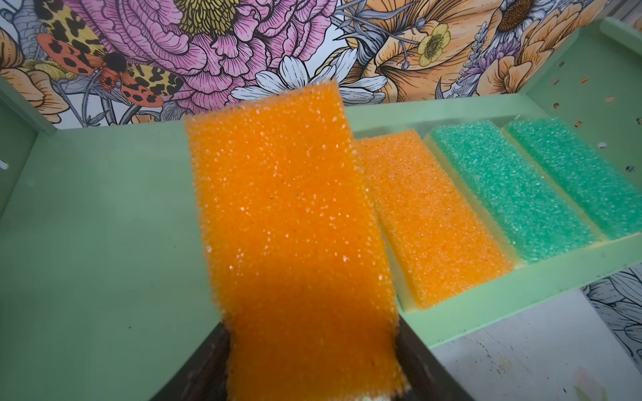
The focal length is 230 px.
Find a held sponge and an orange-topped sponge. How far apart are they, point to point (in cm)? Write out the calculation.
Held sponge: at (288, 215), depth ≈ 8.5 cm
Orange-topped sponge: at (430, 215), depth ≈ 15.0 cm
Gap in the image plane ≈ 8.8 cm
Depth gap = 15.0 − 8.5 = 6.5 cm
Total distance = √(gap in the image plane² + depth gap²) = √(8.8² + 6.5²) = 10.9 cm
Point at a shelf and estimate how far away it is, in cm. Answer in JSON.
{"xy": [87, 226], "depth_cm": 13.9}
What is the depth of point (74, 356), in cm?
10.8
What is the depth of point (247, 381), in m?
0.076
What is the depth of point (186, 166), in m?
0.171
